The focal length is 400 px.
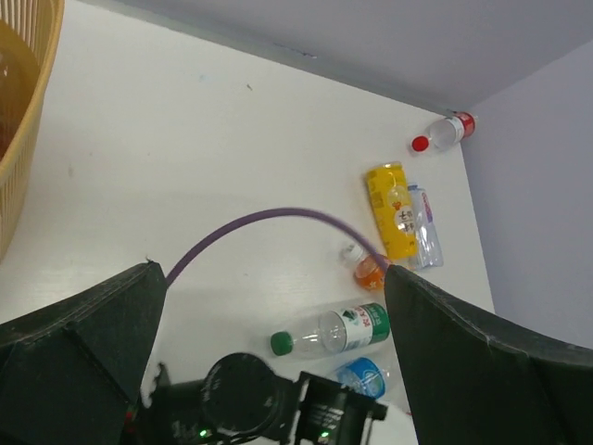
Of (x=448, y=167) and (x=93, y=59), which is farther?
(x=448, y=167)

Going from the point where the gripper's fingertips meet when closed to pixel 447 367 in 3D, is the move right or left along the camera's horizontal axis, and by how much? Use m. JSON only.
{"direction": "right", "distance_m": 0.043}

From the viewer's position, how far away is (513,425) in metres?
0.065

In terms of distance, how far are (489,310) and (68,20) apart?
93.8 cm

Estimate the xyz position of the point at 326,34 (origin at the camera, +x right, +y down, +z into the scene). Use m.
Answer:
(0.055, -0.349, 0.750)

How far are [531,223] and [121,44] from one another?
86.3 centimetres

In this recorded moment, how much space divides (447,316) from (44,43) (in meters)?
0.333

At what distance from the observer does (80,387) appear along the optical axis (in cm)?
8.9

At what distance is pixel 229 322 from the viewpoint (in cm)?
55.8

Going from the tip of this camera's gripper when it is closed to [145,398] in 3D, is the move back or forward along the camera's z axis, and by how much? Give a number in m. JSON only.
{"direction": "forward", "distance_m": 0.185}

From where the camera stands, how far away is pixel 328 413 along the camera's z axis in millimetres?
337

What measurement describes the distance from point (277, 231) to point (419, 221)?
281mm

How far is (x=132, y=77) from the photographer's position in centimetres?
58.4

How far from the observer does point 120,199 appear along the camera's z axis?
20.71 inches

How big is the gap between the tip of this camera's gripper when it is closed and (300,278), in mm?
497

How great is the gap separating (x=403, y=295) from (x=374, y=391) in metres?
0.518

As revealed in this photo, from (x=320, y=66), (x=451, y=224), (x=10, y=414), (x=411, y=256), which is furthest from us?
(x=451, y=224)

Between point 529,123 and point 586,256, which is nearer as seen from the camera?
point 586,256

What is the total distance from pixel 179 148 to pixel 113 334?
0.520 m

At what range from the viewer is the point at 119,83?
570 millimetres

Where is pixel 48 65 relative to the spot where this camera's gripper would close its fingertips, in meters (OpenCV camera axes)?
(-0.140, -0.113, 0.088)

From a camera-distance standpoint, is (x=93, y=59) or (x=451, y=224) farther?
(x=451, y=224)

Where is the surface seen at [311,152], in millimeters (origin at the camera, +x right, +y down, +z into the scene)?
(27, -126, 727)

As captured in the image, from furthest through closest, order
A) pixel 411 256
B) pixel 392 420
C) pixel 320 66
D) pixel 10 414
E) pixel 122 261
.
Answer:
pixel 320 66 > pixel 411 256 > pixel 122 261 > pixel 392 420 > pixel 10 414

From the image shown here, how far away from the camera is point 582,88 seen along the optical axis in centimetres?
82.2

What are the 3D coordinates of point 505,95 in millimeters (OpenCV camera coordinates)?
(491, -298, 956)

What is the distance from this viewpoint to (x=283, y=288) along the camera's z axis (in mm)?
619
